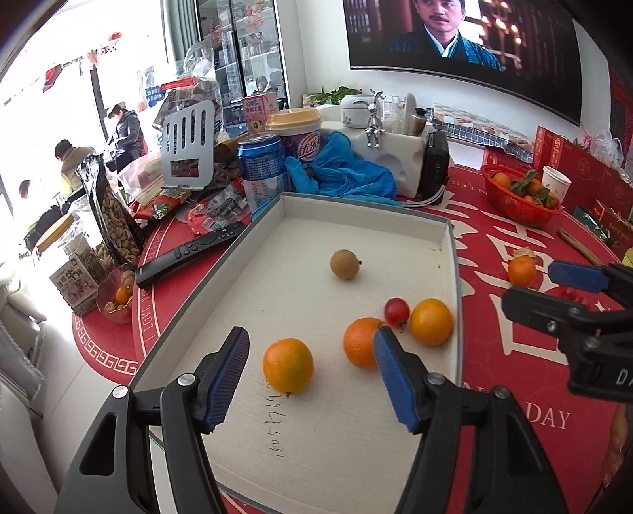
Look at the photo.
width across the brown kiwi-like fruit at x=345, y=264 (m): 0.028
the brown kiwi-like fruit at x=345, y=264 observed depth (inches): 8.5
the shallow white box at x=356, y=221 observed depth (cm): 28.4
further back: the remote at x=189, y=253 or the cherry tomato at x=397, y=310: remote
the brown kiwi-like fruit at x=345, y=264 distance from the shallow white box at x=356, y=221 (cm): 9.0
